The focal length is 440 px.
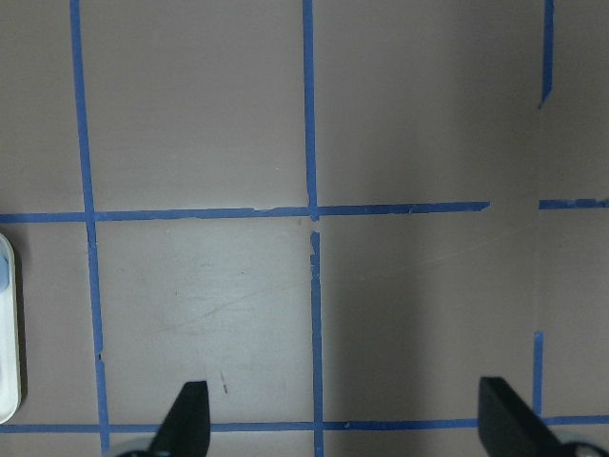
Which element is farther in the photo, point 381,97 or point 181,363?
point 181,363

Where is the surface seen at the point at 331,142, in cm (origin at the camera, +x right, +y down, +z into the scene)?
(2.6, -9.2, 46.2)

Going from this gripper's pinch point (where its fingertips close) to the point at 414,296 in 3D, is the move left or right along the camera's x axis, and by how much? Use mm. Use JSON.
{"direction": "right", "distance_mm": 103}

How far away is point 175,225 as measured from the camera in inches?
18.68

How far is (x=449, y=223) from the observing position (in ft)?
1.53

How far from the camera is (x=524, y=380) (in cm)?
48.3

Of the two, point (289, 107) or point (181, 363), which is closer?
point (289, 107)

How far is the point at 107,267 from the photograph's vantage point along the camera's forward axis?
480 millimetres

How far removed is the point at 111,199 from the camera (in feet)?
1.55

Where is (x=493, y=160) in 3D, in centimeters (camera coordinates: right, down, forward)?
(19.4, -7.3, 46.1)

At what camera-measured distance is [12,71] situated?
462mm

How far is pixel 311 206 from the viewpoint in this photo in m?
0.47

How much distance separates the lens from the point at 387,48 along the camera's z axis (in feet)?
1.48

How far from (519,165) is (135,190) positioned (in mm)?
405

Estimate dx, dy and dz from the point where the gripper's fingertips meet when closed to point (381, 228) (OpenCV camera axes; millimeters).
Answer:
(66, -60, 310)

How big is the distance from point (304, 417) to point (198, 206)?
261 millimetres

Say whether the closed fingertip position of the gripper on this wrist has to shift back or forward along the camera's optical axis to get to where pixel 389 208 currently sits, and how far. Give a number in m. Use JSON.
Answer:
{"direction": "forward", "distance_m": 0.308}

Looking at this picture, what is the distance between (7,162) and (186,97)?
0.676 feet

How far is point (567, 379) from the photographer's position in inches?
18.96

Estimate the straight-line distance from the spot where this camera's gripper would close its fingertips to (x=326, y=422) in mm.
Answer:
367

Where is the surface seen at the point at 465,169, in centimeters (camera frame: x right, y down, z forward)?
(16.6, -6.3, 46.2)

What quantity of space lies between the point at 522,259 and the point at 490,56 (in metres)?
0.21

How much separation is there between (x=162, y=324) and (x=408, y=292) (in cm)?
27.1

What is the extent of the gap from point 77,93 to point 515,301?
51.4 cm
